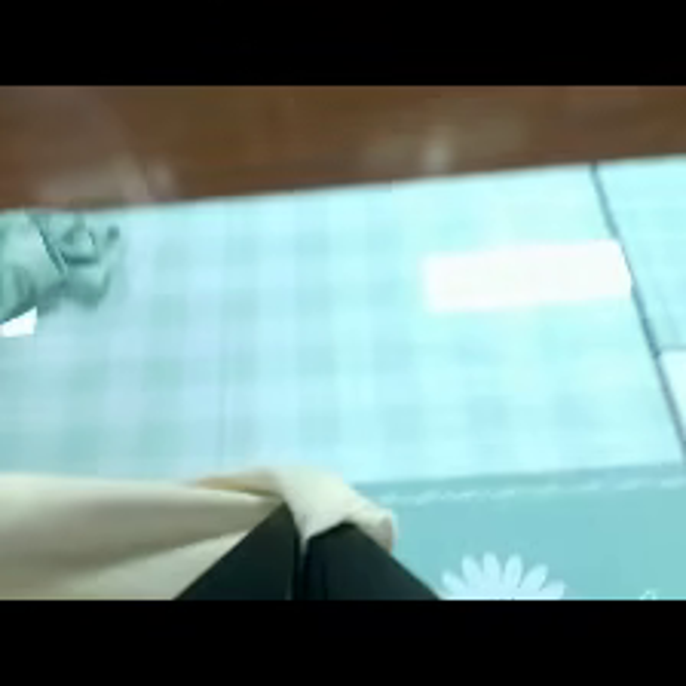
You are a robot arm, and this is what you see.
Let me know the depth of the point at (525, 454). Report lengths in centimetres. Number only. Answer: 62.6
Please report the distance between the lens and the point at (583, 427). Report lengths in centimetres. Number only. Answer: 63.2
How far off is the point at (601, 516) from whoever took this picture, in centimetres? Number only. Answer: 59.2
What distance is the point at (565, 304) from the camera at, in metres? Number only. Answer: 0.695
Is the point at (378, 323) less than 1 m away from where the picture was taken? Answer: yes
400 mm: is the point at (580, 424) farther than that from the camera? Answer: yes
